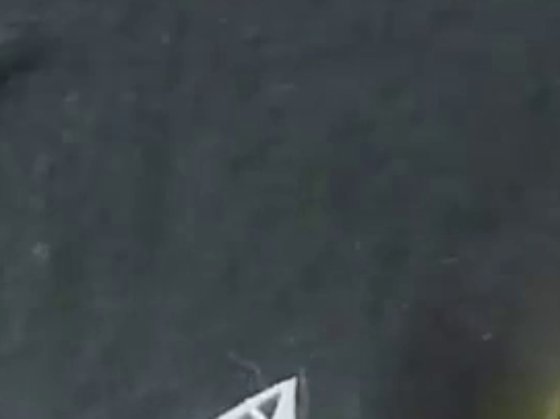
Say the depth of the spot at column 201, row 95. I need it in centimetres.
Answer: Approx. 17.7 centimetres
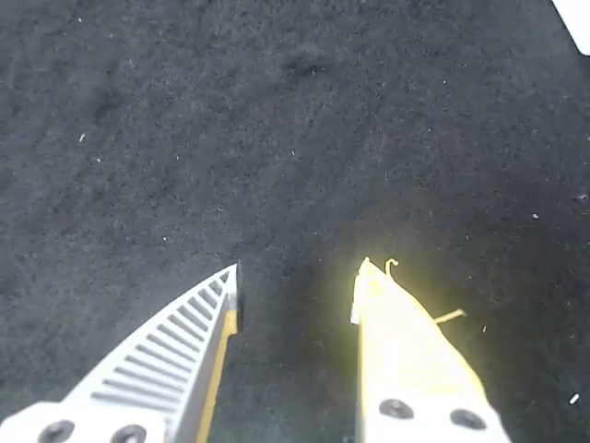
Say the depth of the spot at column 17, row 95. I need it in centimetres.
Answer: Approx. 16.0 centimetres
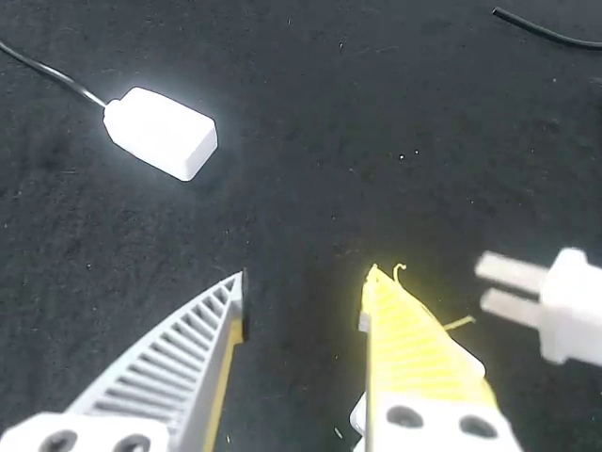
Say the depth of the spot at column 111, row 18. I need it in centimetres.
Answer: Approx. 27.0 centimetres
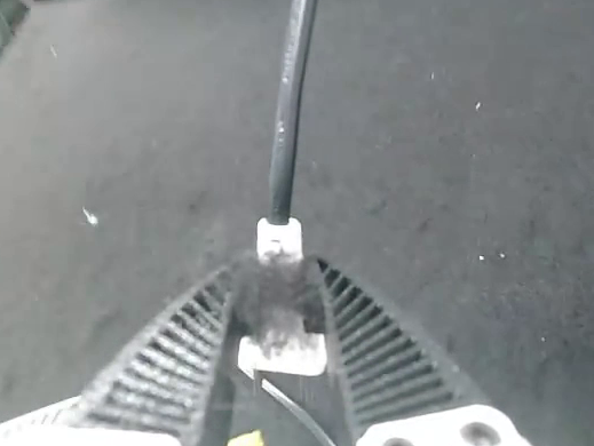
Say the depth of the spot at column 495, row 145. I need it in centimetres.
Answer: Approx. 25.1 centimetres
